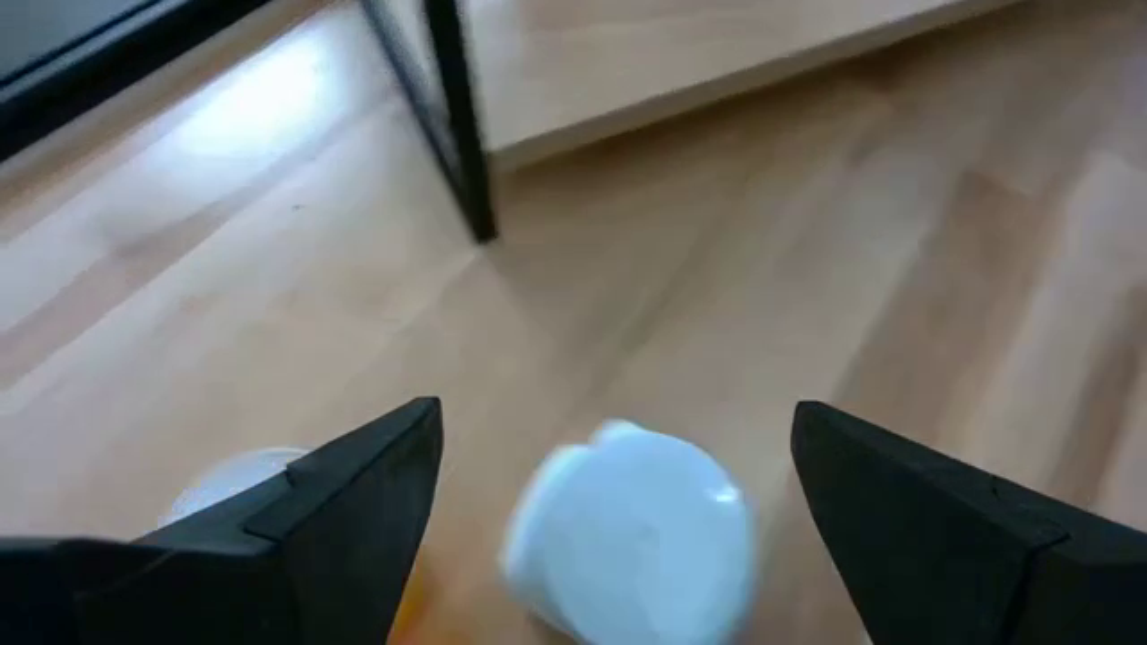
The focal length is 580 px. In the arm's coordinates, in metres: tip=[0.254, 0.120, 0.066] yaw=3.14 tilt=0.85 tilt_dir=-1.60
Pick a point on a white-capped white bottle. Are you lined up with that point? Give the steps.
White-capped white bottle: pixel (628, 527)
Spot straight below the gripper: (628, 436)
Offset right in the image ≈ -0.001 m
Offset up in the image ≈ -0.017 m
Image right, in the arm's axes = (cos(yaw), sin(yaw)) = (cos(3.14), sin(3.14)) = (-1.000, 0.002)
Image up, in the arm's axes = (-sin(yaw), cos(yaw)) = (-0.002, -1.000)
Move = offset right · image right + offset up · image up = -0.001 · (-1.000, 0.002) + (-0.017) · (-0.002, -1.000) = (0.001, 0.017) m
Goal = tip + move = (0.254, 0.120) + (0.001, 0.017) = (0.255, 0.137) m
Distance to move = √(0.001² + 0.017²) = 0.017 m
Lined up (within 0.02 m)? 0.017 < 0.02, so yes
